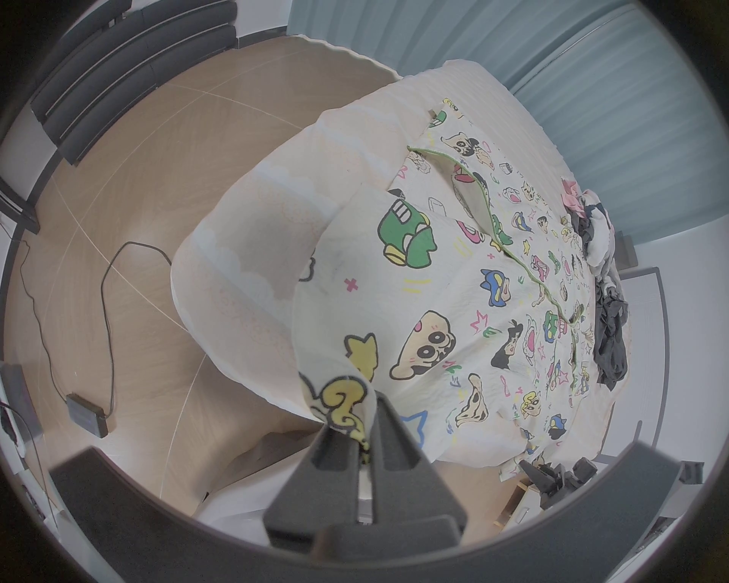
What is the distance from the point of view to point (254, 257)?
4.72 inches

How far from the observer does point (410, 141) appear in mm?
193

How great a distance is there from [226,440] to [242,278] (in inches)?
23.41

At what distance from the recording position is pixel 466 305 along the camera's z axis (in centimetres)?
13.9

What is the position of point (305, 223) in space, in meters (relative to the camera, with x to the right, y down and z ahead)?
(-0.042, -0.048, 0.134)

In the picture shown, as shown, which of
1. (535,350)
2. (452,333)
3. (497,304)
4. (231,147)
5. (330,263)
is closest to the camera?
(330,263)

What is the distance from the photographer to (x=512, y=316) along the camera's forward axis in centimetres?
17.0

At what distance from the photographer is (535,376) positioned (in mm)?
181

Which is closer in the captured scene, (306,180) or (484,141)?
(306,180)

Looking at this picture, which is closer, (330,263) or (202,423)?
(330,263)

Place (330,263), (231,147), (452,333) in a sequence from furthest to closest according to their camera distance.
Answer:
(231,147) > (452,333) > (330,263)

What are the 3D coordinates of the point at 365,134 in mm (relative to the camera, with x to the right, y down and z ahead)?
(1, -166, 175)

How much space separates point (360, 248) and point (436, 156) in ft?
0.547

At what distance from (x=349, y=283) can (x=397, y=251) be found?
39mm

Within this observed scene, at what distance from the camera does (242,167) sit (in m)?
0.526

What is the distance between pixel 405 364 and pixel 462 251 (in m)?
0.100

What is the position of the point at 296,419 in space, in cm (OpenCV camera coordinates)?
(-18.6, 35.6, 47.2)

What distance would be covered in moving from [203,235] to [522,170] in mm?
546

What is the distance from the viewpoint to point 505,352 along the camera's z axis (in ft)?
0.538

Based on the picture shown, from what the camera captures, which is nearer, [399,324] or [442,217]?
[399,324]

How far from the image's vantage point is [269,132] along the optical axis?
575mm

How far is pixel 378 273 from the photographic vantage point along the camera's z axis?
114mm

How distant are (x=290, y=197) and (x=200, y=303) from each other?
103 millimetres
